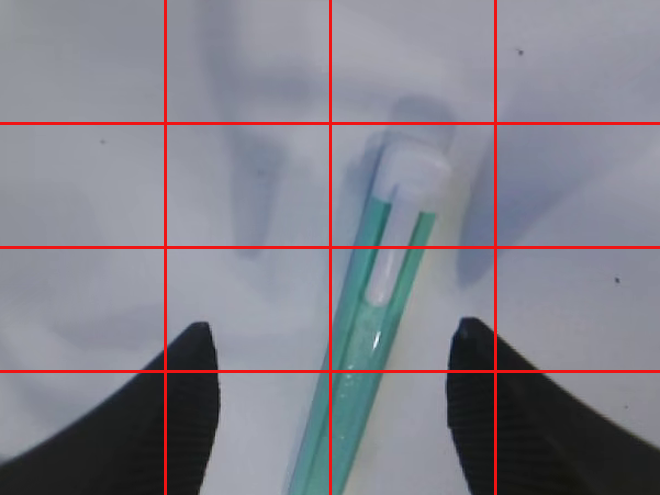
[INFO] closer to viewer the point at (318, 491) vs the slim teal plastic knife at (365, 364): the slim teal plastic knife at (365, 364)
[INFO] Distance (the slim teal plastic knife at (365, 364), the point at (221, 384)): 5 centimeters
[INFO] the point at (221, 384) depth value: 16 centimeters
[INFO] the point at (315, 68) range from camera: 12 centimeters
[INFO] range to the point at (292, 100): 12 centimeters
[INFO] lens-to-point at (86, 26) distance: 12 centimeters
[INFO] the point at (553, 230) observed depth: 13 centimeters
